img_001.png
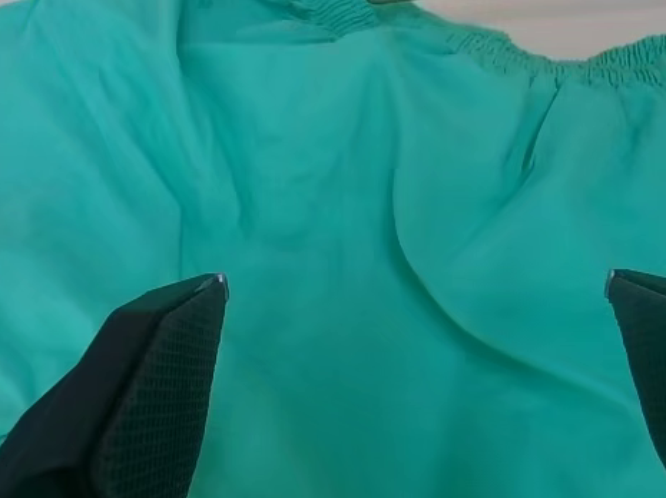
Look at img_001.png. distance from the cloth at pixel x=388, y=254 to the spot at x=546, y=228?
About 0.057 m.
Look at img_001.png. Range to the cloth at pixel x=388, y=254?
It's 0.198 m away.
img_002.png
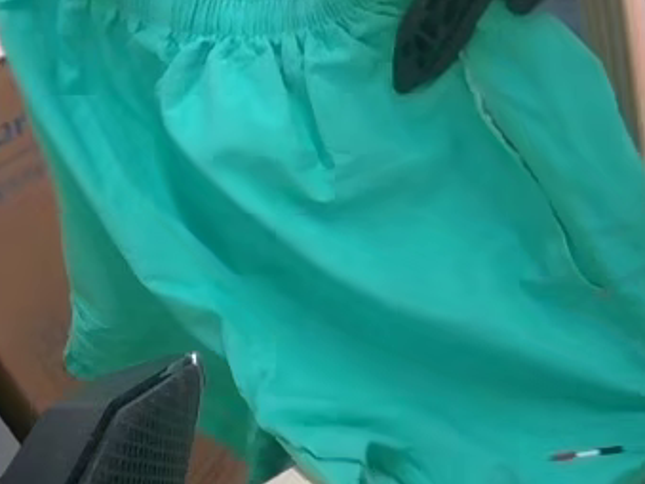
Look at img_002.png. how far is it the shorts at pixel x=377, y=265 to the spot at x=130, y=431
It's about 0.329 m.
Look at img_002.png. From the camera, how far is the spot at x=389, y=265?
Its depth is about 0.405 m.
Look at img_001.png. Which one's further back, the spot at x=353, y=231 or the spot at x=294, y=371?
The spot at x=353, y=231.
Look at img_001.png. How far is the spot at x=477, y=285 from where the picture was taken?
The depth is 0.187 m.
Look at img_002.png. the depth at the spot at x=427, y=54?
It's roughly 0.347 m from the lens.
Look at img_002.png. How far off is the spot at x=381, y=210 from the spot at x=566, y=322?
Approximately 0.114 m.
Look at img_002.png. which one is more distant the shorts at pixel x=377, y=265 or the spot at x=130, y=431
It would be the shorts at pixel x=377, y=265.
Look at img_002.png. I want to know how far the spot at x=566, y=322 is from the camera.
Depth: 0.385 m.
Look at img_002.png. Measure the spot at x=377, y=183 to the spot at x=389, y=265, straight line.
My estimate is 0.044 m.
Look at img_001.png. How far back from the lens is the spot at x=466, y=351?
I'd say 0.178 m.
